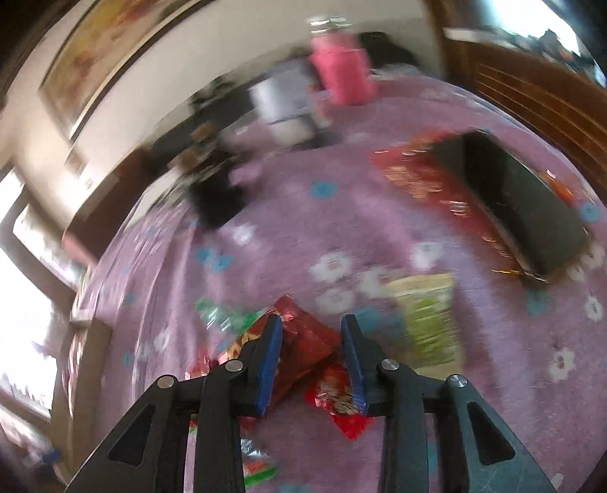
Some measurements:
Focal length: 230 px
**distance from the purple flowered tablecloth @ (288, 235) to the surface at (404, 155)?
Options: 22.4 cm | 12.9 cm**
12.9 cm

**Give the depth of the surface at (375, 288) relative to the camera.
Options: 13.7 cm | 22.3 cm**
13.7 cm

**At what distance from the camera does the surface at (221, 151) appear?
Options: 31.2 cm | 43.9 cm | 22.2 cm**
31.2 cm

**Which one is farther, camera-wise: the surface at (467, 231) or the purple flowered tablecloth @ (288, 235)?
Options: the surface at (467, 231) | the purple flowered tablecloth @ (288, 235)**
the purple flowered tablecloth @ (288, 235)

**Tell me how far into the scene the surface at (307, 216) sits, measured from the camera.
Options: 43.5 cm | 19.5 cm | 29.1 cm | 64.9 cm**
19.5 cm

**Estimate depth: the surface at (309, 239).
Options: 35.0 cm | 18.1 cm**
18.1 cm

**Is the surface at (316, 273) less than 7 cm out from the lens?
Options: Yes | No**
No

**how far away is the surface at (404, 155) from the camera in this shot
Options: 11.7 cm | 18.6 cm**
18.6 cm

